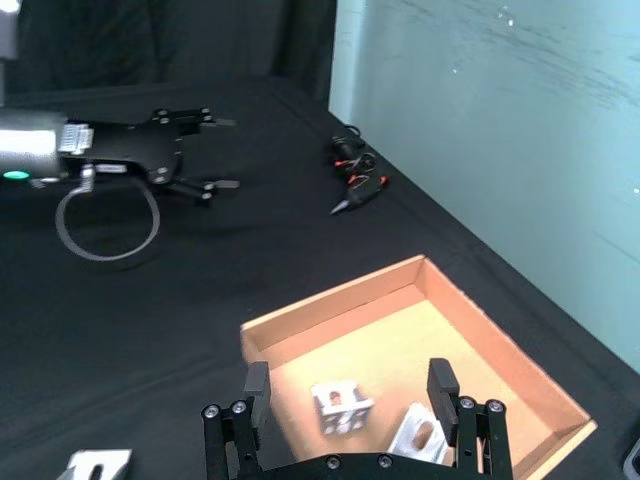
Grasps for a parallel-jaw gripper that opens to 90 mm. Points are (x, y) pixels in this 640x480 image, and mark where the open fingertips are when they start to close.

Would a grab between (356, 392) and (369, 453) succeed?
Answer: Yes

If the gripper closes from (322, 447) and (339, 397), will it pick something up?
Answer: Yes

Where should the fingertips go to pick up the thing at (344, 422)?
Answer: [[293, 410], [392, 431]]

